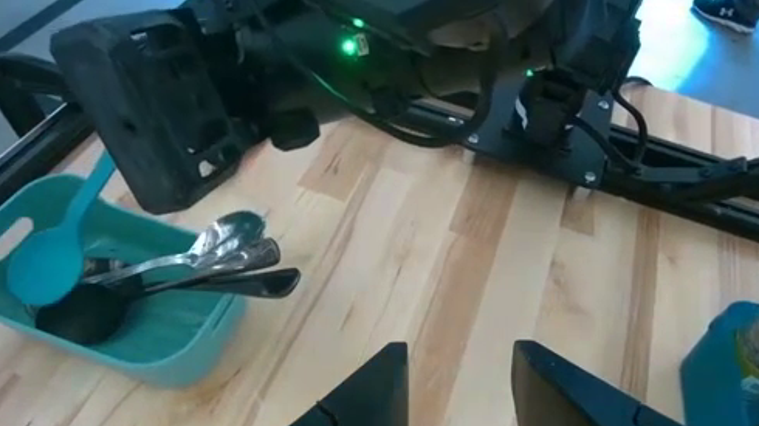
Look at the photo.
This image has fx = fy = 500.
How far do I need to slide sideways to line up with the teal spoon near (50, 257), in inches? Left 9.1in
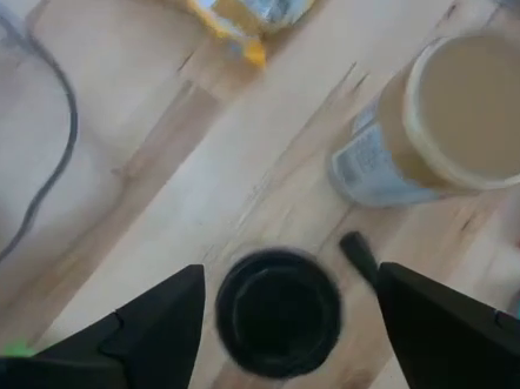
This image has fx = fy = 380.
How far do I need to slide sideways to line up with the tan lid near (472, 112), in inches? Right 2.5in
